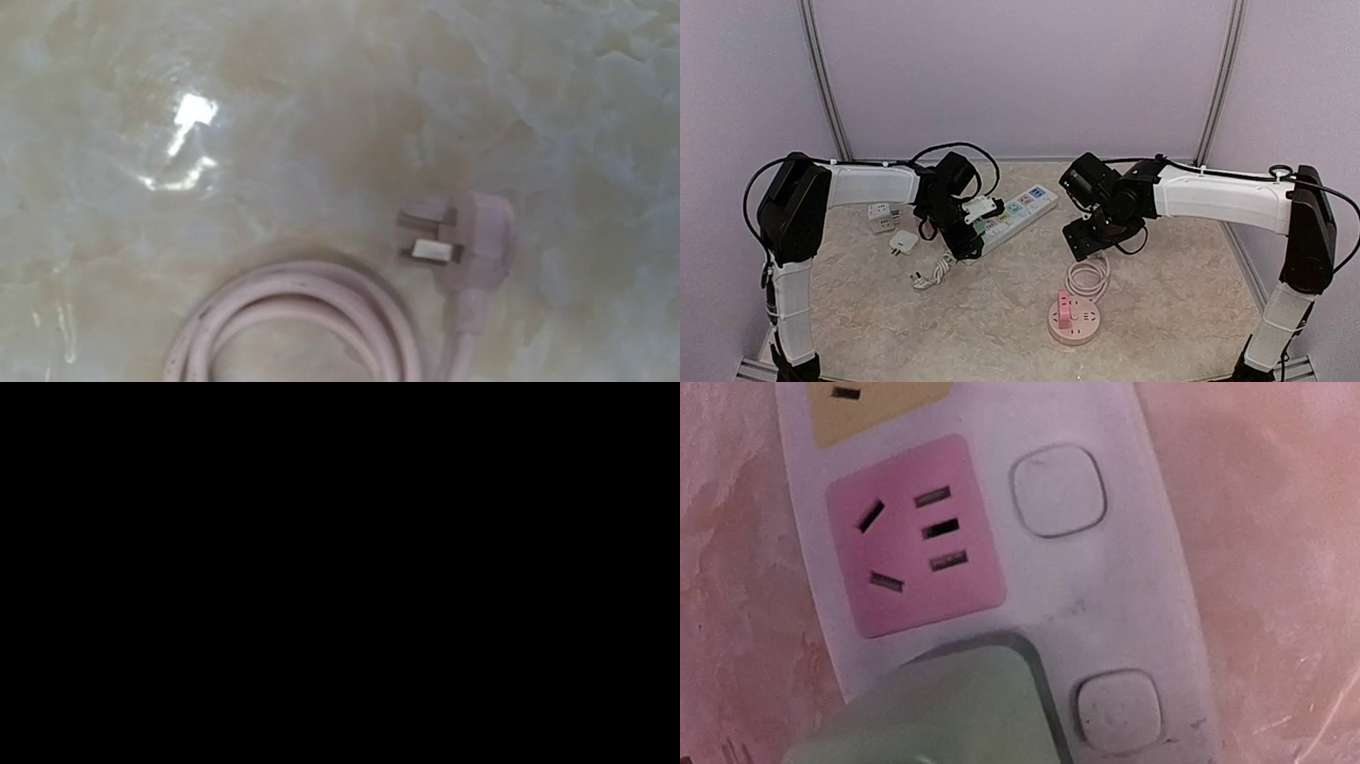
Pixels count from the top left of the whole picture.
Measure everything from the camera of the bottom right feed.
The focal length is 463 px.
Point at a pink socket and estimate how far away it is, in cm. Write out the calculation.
Position in the image: (914, 536)
Opposite edges: (889, 457), (936, 622)
Apparent span = √((936 − 889)² + (622 − 457)²) = 172 px
Real span ≈ 3.4 cm
Distance = focal length × real span / apparent span = 463 × 3.4 / 172 = 9.2 cm
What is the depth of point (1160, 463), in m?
0.107
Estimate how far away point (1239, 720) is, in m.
0.110
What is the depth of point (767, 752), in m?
0.135
